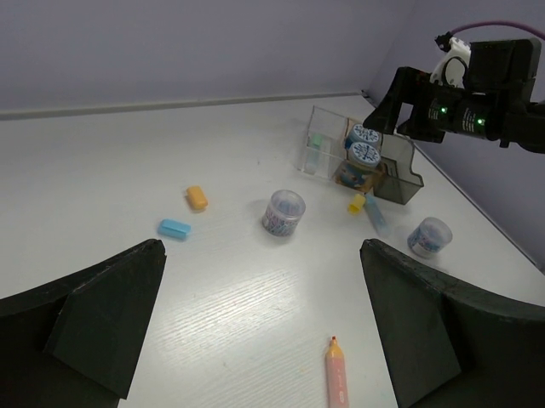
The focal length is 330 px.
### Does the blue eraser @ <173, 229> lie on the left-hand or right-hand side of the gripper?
left

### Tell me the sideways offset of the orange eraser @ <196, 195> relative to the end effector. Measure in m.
left: 0.119

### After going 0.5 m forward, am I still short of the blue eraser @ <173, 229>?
No

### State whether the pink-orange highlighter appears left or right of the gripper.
right

